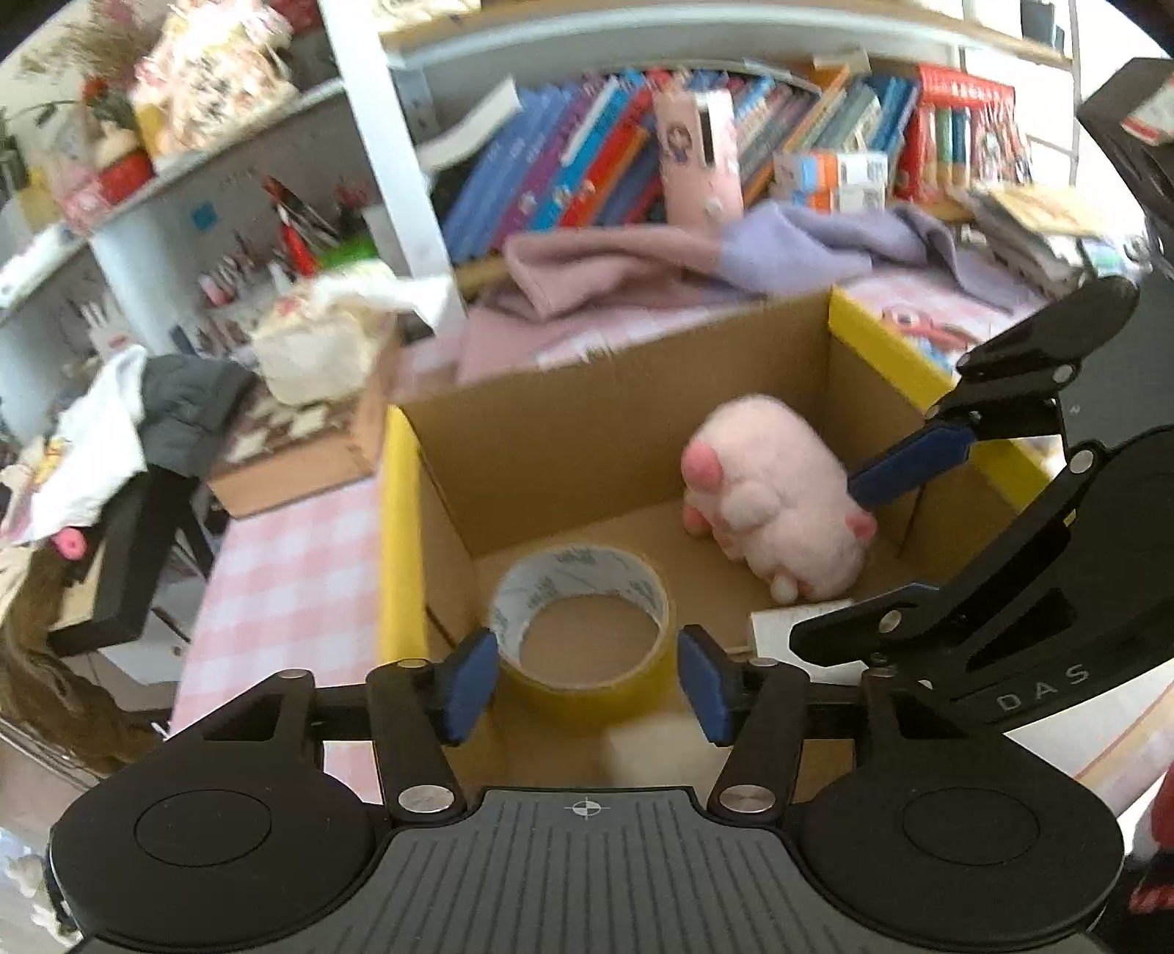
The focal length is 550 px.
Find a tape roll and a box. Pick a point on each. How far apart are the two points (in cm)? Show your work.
Tape roll: pixel (556, 574), depth ≈ 28.0 cm
Box: pixel (499, 472), depth ≈ 28.6 cm
Offset in the image plane ≈ 6.1 cm
Depth offset = 28.6 − 28.0 = 0.6 cm
Distance = √(offset in the image plane² + depth offset²) = √(6.1² + 0.6²) = 6.1 cm
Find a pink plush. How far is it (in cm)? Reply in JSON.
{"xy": [764, 481], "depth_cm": 24.4}
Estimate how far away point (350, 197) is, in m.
0.592
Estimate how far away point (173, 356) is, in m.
0.498
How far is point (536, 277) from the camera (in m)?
0.455
